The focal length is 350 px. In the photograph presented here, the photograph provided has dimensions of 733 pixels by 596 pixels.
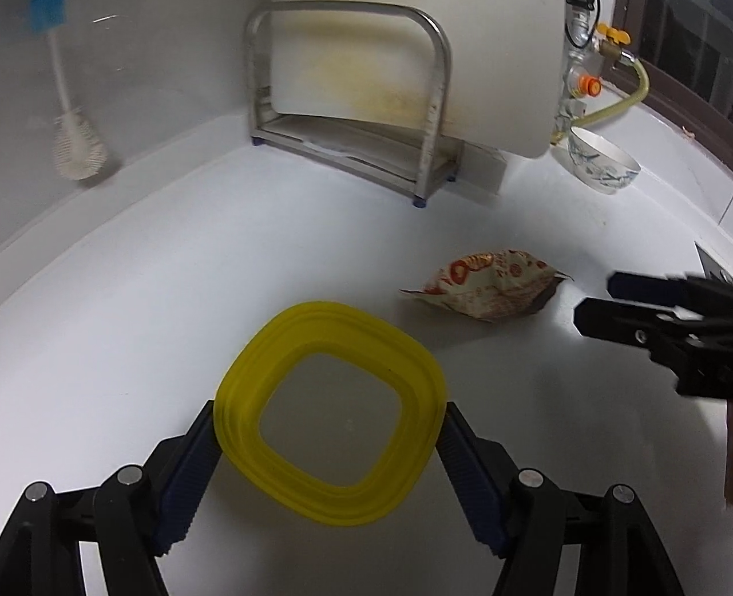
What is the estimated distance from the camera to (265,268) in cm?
22.6

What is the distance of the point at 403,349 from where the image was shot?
11.6 cm

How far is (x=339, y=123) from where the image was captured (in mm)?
331

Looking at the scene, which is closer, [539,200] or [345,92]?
[345,92]

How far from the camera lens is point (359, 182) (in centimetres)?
31.1

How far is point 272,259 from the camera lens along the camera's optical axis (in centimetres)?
23.2

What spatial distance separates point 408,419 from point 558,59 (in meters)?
0.242

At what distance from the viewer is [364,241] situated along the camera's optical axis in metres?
0.253

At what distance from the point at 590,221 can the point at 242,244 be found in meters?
0.356

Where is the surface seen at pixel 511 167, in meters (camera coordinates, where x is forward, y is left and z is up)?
(0.333, -0.156, 0.139)

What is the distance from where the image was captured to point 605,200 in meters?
0.381

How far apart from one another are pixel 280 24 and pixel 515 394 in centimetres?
36.5

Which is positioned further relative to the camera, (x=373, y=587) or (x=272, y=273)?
(x=272, y=273)

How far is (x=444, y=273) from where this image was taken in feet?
0.638

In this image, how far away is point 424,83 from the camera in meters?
0.224

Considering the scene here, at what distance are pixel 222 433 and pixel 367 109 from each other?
0.879 ft

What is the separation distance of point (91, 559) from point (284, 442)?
0.121 meters

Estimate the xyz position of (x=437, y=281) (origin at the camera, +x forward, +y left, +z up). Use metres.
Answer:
(0.192, -0.039, 0.009)

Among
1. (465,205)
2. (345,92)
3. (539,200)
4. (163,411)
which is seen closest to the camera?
(163,411)

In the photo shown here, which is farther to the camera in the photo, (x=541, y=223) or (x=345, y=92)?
(x=541, y=223)

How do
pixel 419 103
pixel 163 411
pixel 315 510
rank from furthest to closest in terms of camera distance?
pixel 419 103
pixel 163 411
pixel 315 510

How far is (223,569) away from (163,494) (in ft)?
0.275

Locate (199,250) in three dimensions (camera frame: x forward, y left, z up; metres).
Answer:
(0.232, 0.120, 0.036)
